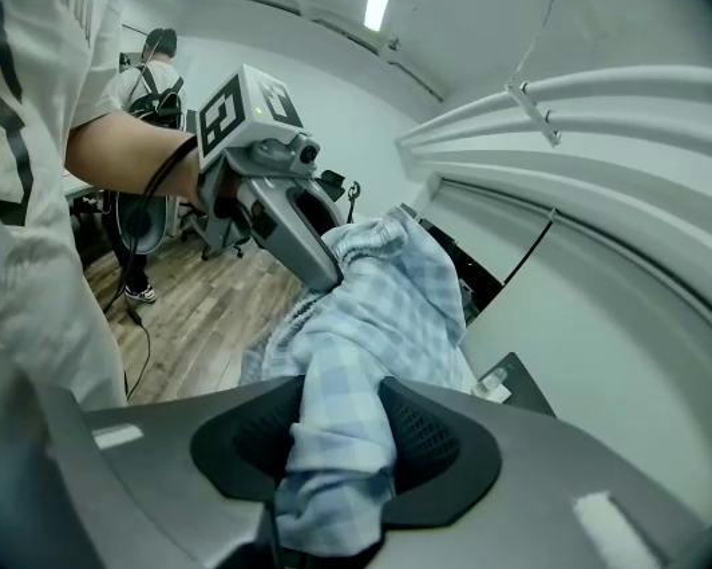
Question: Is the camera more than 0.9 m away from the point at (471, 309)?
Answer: yes

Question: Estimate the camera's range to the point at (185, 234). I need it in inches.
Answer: 68.9 in from the camera.

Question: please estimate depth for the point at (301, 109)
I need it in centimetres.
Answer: The point at (301, 109) sits about 254.8 cm away.

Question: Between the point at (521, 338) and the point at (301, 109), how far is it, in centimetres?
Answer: About 394.2 cm, straight-line.

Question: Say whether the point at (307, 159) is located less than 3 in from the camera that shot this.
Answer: no

